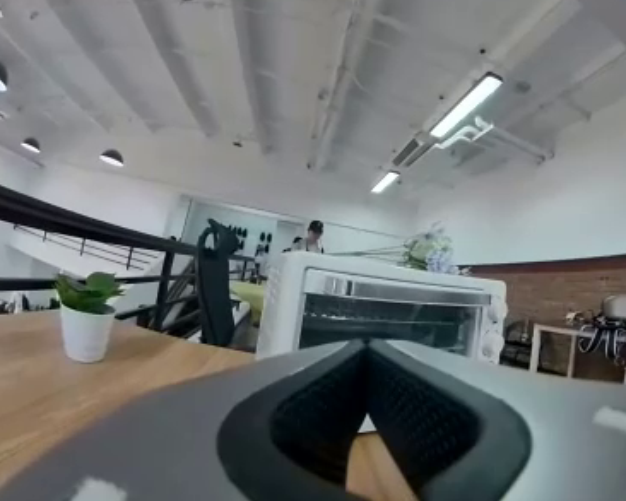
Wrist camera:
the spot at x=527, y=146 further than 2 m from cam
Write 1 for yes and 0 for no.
1
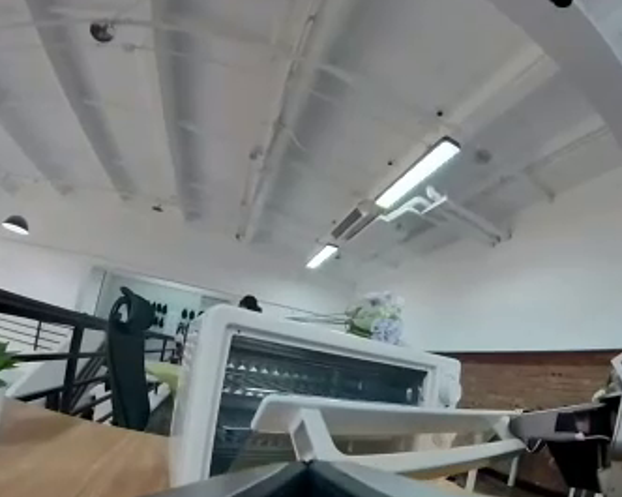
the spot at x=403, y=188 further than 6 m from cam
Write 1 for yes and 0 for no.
0
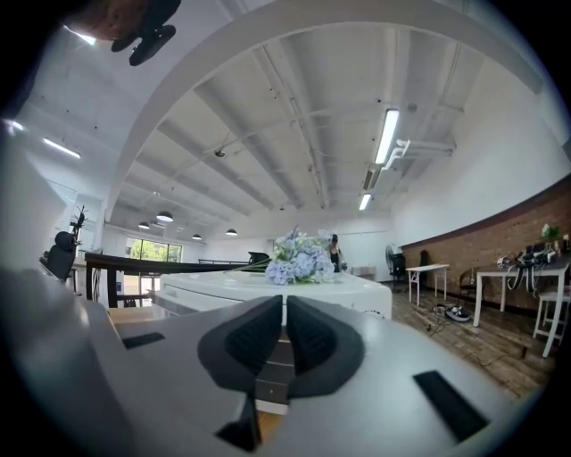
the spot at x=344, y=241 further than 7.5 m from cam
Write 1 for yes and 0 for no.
0
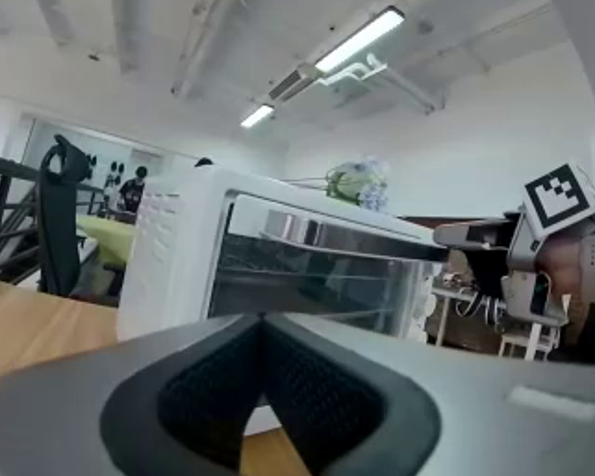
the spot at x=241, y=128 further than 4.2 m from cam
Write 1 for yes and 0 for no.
1
